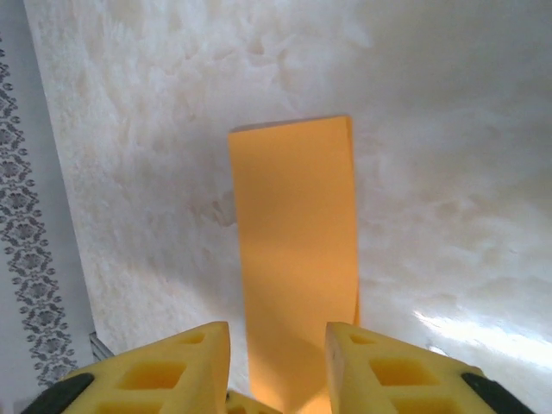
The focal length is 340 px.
Query: How far into the scene is the point at column 247, row 336, counting from the camera? A rough figure will do. Don't use digits.
Result: Twenty-seven centimetres
Query: Report the depth difference of the point at column 60, row 120 with respect to the point at column 191, row 299. A rough figure will do. Don't use digits.
Result: Twenty-two centimetres
Query: Would you say the point at column 231, row 107 is behind the point at column 492, row 220, depth-wise, from the camera's view?
Result: Yes
Query: Next: the point at column 523, row 109 or the point at column 254, row 158, which is closer to the camera?
Result: The point at column 523, row 109
